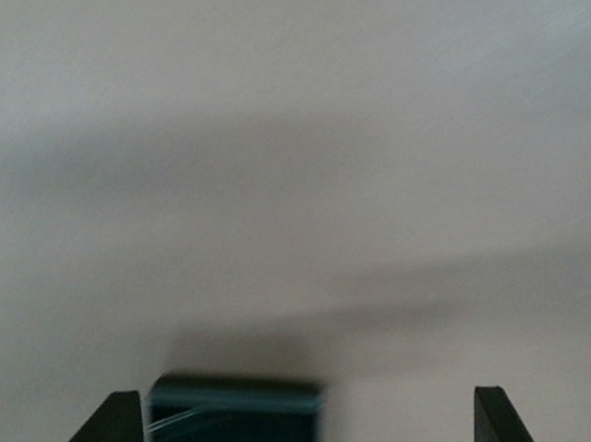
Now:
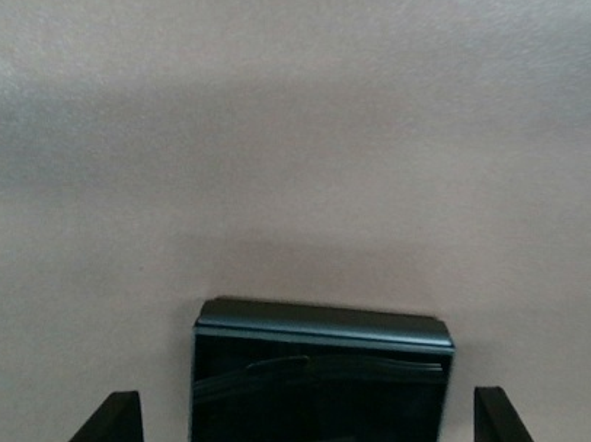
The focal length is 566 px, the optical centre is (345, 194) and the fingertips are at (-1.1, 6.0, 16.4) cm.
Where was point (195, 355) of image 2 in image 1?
[151, 412]
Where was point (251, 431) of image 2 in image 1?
out of view
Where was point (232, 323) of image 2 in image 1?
[178, 395]
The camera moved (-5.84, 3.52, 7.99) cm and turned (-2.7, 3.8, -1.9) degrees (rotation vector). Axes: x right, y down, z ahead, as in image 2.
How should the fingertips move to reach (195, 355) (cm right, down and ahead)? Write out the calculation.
In image 1: (151, 412)
Lens distortion: small
Without the rotation = (151, 412) rotated by (2.7, -3.8, 1.9) degrees = (105, 380)
Disparity in x = 105 - 195 = -90 px
Pixels from centre = 105 - 345 = -240 px
Depth = (focal length · move right - pixels from centre · move ahead) / disparity = (566 · (-5.84) - (-240) · 7.99) / (-90) = (-3305.44 - (-1917.6)) / (-90) = -1387.84 / (-90) = 15.4 cm
Right of the camera = (x - centre x) · depth / focal length = (195 - 345) · 15.4 / 566 = -4.1 cm
Down from the camera = (y - centre y) · depth / focal length = (355 - 194) · 15.4 / 566 = 4.4 cm
Offset = (right, down, depth) - fingertips = (-4.1, 4.4, 15.4) - (-1.1, 6.0, 16.4) = (-3.0, -1.6, -1.0) cm
Between the fingers? maybe
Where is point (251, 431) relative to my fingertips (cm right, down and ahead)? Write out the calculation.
In image 1: out of view, so can't triangulate
Depth ≈ 15.8 cm
Right of the camera = (x - centre x) · depth / focal length = (251 - 345) · 15.8 / 566 = -2.6 cm
Down from the camera = (y - centre y) · depth / focal length = (431 - 194) · 15.8 / 566 = 6.6 cm
Offset = (right, down, depth) - fingertips = (-2.6, 6.6, 15.8) - (-1.1, 6.0, 16.4) = (-1.5, 0.6, -0.6) cm
Between the fingers? yes
